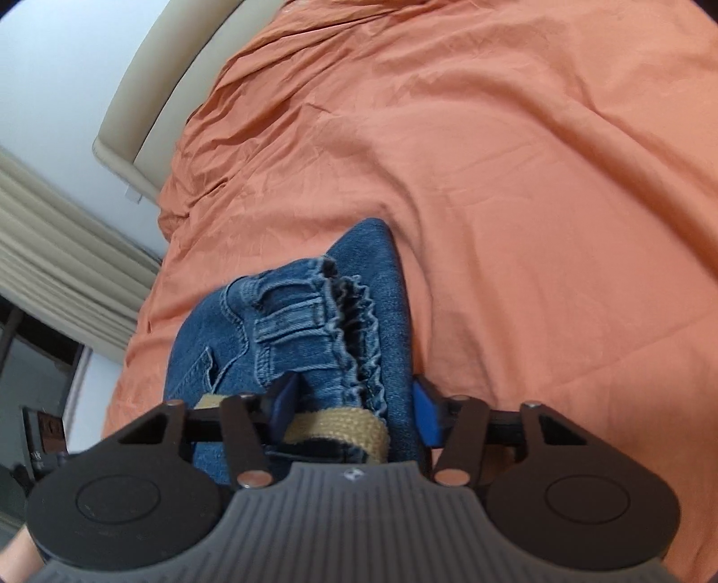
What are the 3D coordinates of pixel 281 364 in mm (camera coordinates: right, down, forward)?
(-33, 27, 143)

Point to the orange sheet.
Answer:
(515, 157)

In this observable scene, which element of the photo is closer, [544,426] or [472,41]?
[544,426]

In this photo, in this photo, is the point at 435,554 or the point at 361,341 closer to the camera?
the point at 435,554

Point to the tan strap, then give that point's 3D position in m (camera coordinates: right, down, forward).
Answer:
(340, 425), at (-0.005, 0.044, 0.113)

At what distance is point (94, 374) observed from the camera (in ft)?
3.985

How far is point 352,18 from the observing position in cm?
47.5

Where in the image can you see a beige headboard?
(148, 90)

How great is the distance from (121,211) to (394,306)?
184.0 centimetres

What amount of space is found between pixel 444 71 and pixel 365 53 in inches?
9.26

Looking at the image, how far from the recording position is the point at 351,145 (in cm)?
28.3

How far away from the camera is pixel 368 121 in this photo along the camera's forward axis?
0.918 ft

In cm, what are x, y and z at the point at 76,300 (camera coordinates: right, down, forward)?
(-127.9, -0.5, 113.2)

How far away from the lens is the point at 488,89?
17.9 centimetres

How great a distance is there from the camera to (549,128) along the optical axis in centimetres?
13.6

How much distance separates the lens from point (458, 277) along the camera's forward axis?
5.41 inches

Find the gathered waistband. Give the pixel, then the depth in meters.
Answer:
(354,340), 0.139 meters

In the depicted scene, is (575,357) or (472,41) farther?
(472,41)

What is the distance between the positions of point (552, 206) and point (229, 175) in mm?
690

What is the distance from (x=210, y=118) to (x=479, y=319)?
845mm

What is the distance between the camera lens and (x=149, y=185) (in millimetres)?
1171
